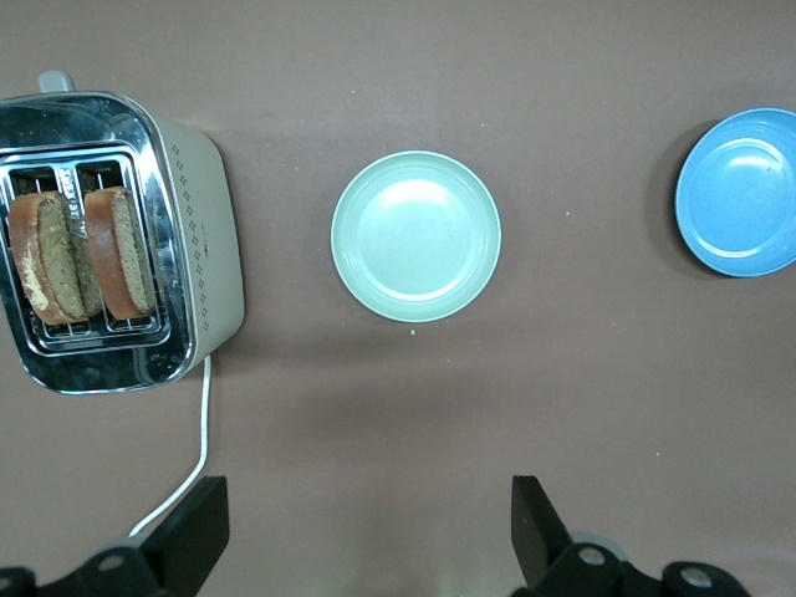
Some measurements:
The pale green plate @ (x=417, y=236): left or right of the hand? Right
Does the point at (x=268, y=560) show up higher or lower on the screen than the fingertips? Lower
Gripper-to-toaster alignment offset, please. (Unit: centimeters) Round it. 18 cm to the left; 9 cm up
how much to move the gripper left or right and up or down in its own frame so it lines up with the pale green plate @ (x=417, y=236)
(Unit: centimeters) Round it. 3 cm to the right; 11 cm up
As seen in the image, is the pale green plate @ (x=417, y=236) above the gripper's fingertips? Yes
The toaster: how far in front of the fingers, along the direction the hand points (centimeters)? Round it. 30 cm
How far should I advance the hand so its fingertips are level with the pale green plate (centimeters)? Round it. 43 cm
